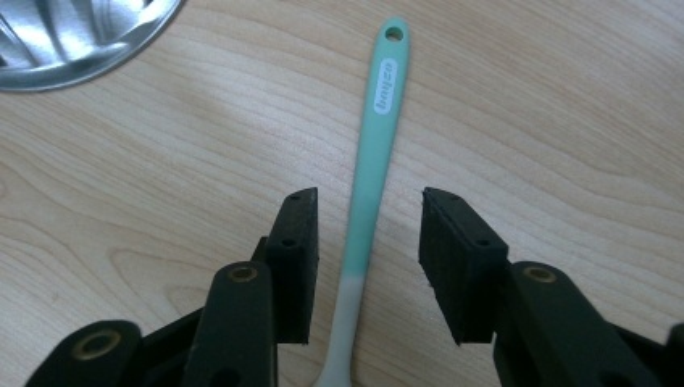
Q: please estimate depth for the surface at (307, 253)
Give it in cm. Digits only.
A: 7.8
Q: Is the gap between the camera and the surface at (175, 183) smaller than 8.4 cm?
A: no
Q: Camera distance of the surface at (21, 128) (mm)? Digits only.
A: 151
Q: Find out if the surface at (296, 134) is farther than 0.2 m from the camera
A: no
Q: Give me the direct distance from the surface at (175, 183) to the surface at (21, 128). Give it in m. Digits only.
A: 0.073
